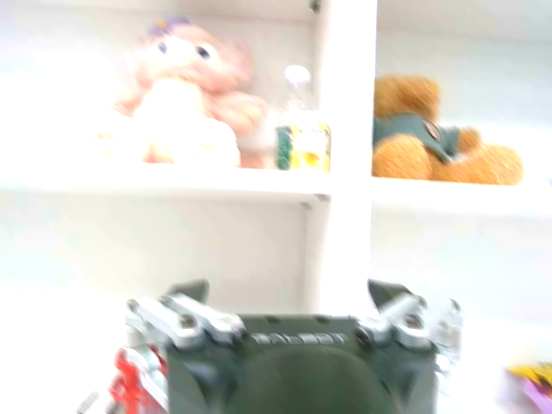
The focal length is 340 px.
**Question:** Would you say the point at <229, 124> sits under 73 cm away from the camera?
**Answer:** yes

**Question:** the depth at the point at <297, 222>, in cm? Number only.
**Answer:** 60.2

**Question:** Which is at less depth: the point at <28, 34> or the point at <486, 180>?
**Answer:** point at <486, 180>

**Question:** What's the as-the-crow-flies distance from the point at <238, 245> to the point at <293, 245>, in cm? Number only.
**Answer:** 9.7

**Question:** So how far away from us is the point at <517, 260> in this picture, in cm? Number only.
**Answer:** 61.9

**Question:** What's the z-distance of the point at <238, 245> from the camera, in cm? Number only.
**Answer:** 59.3

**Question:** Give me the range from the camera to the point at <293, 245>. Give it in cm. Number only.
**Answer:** 59.9

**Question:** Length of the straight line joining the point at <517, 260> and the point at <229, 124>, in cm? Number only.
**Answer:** 57.6

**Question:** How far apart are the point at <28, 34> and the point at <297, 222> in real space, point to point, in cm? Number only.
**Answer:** 58.8

